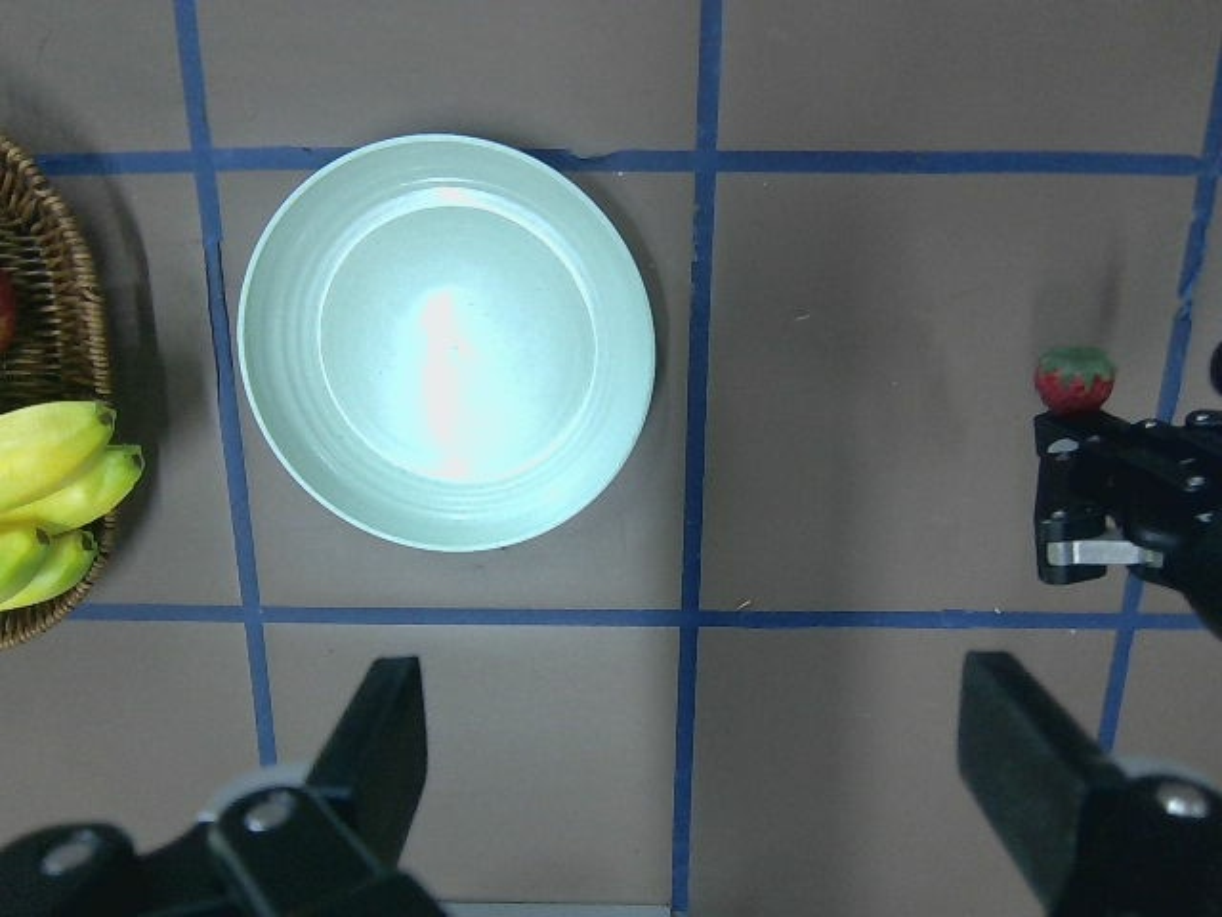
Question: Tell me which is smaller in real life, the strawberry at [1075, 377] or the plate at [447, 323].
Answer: The strawberry

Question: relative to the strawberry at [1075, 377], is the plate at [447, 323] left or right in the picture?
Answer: Left

